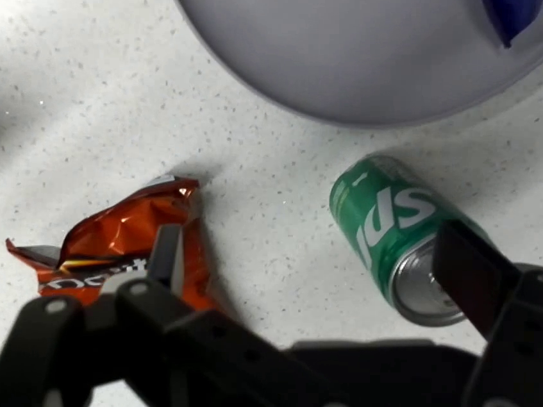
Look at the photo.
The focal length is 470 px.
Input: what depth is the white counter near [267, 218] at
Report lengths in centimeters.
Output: around 32.3 cm
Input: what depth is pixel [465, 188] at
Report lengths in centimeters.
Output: around 33.4 cm
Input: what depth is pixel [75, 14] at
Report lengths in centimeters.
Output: around 25.3 cm
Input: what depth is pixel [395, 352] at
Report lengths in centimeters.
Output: around 9.4 cm
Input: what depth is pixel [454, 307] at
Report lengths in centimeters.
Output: around 23.8 cm
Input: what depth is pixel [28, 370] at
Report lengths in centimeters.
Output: around 8.2 cm
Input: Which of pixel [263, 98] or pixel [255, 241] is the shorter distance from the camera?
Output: pixel [263, 98]
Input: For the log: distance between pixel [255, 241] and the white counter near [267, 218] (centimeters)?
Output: around 1.9 cm
